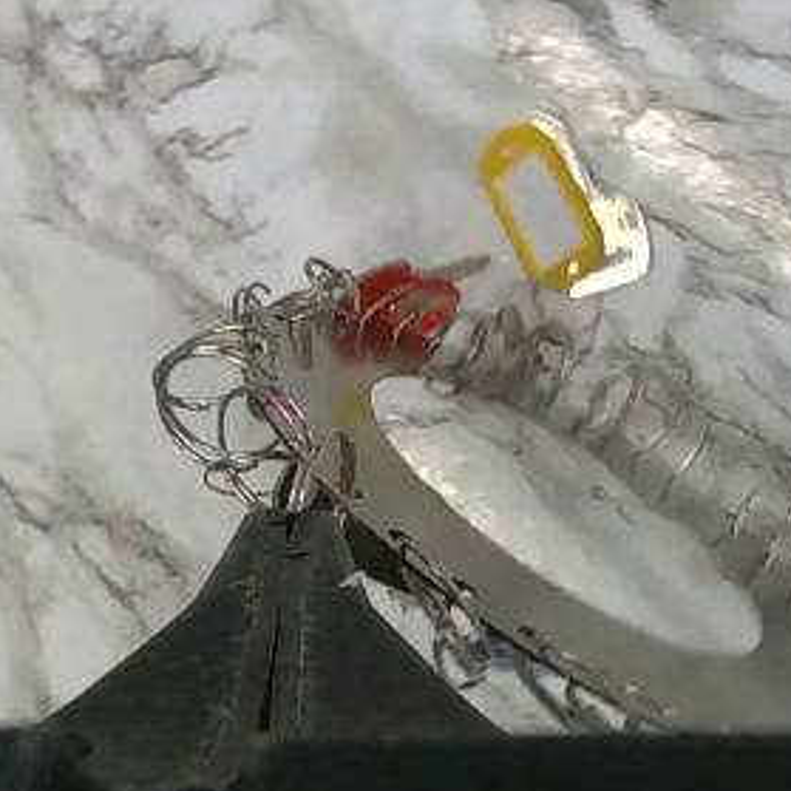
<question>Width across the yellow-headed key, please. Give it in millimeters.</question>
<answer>27 mm.</answer>
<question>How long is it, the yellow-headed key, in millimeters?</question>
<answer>53 mm.</answer>
